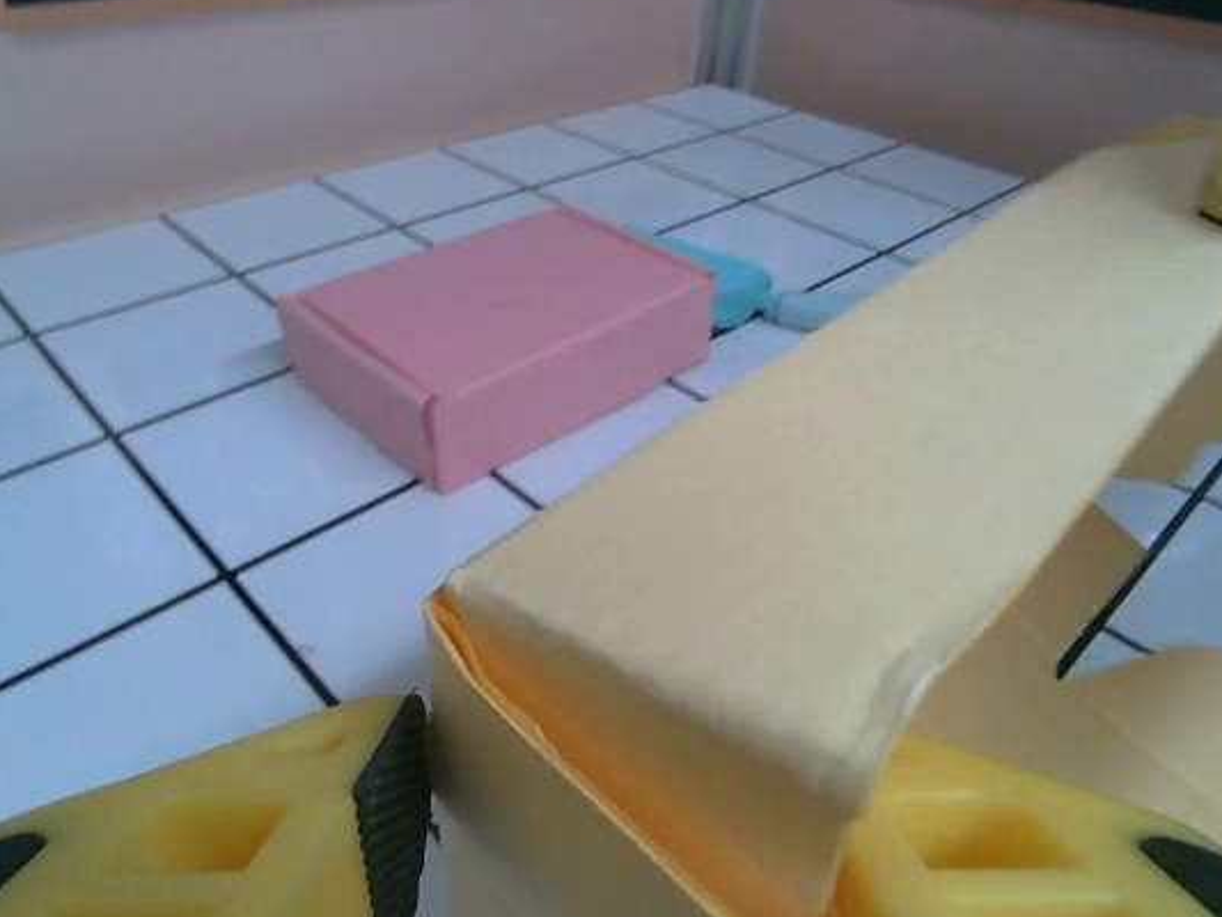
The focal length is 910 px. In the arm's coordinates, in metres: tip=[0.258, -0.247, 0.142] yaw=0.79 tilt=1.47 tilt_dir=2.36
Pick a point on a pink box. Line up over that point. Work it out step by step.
Pink box: pixel (471, 351)
Going straight down, the gripper lands at: (589, 738)
Offset right in the picture ~ -0.039 m
Offset up in the picture ~ 0.234 m
Picture right, in the arm's axes = (cos(yaw), sin(yaw)) = (cos(0.79), sin(0.79)) = (0.704, 0.710)
Picture up, in the arm's axes = (-sin(yaw), cos(yaw)) = (-0.710, 0.704)
Move = offset right * picture right + offset up * picture up = -0.039 * (0.704, 0.710) + 0.234 * (-0.710, 0.704) = (-0.194, 0.137) m
New position = tip + move = (0.258, -0.247) + (-0.194, 0.137) = (0.064, -0.110) m
Distance to move = sqrt((-0.194)**2 + 0.137**2) = 0.237 m
Lined up before moving (within 0.02 m)? 0.237 >= 0.02, so no
